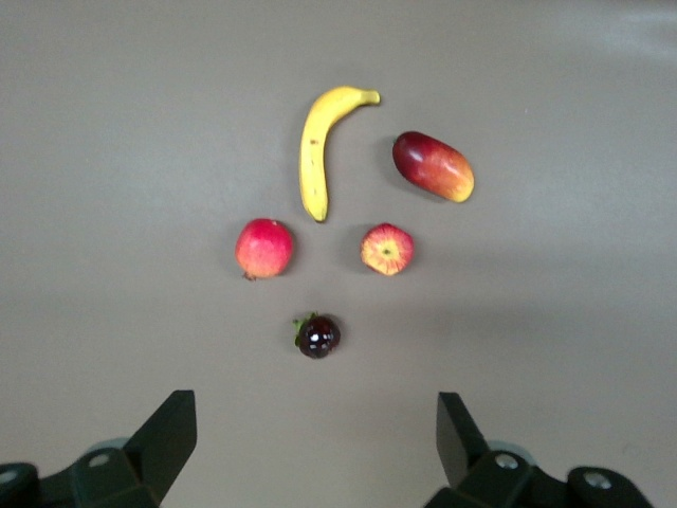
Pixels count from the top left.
- the camera and the spot at x=256, y=337 less than 110 cm apart? Answer yes or no.
- Yes
- distance from the spot at x=256, y=337 to the spot at x=225, y=165?
- Approx. 25.3 cm
- So how far away from us is the spot at x=432, y=360 in this picture?
- Approx. 61.0 cm
- What depth would a depth sensor at the camera report for the spot at x=346, y=202?
- Approx. 58.7 cm
- Find the distance between the spot at x=346, y=202 and the spot at x=259, y=94.
- Approx. 19.3 cm
